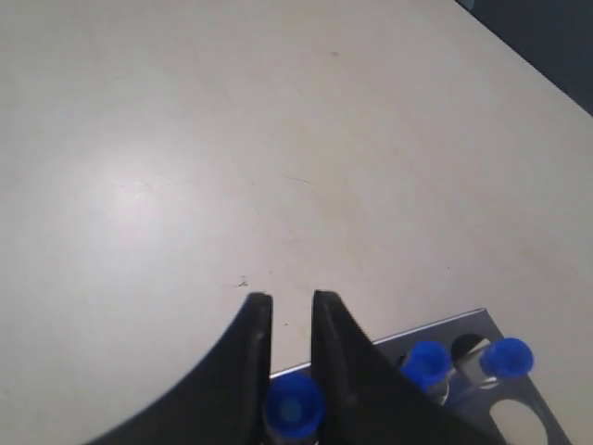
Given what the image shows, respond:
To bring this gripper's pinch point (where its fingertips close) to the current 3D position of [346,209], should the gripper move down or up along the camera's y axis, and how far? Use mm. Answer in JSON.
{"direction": "up", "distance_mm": 28}

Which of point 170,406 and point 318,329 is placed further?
point 318,329

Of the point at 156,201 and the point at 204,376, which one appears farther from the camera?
the point at 156,201

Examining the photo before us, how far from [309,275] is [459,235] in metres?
0.119

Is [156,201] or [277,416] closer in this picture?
[277,416]

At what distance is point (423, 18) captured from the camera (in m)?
0.544

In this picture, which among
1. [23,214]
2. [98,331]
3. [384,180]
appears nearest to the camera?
[98,331]

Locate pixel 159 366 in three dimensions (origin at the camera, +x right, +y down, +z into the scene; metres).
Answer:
(-0.076, 0.091, 0.257)

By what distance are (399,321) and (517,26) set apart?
31.67 inches

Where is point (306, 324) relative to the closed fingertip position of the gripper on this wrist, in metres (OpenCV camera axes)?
(0.007, 0.042, 0.161)

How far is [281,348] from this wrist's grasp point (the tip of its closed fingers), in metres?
0.159

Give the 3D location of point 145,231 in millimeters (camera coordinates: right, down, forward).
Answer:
(-103, 19, 314)

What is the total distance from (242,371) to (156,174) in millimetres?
290

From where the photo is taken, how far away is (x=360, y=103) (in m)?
0.428

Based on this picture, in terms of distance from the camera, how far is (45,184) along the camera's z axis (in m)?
0.332

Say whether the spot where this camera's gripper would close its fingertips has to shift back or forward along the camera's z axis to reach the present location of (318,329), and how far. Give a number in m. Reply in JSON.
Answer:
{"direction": "back", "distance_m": 0.020}

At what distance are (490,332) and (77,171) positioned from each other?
0.308m

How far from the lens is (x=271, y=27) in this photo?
500 mm

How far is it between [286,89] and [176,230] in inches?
7.33

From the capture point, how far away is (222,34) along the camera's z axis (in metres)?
0.481

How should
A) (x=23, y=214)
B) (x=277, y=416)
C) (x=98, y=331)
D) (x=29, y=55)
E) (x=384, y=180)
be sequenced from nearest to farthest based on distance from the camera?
(x=277, y=416), (x=98, y=331), (x=23, y=214), (x=384, y=180), (x=29, y=55)

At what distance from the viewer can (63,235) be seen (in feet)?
1.005

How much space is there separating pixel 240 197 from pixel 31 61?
0.817ft

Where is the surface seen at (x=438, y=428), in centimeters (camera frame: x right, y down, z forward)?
(2.0, 3.1, 6.3)

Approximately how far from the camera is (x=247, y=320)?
0.098m

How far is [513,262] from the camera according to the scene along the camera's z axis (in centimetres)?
32.5

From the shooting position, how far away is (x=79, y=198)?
12.86 inches
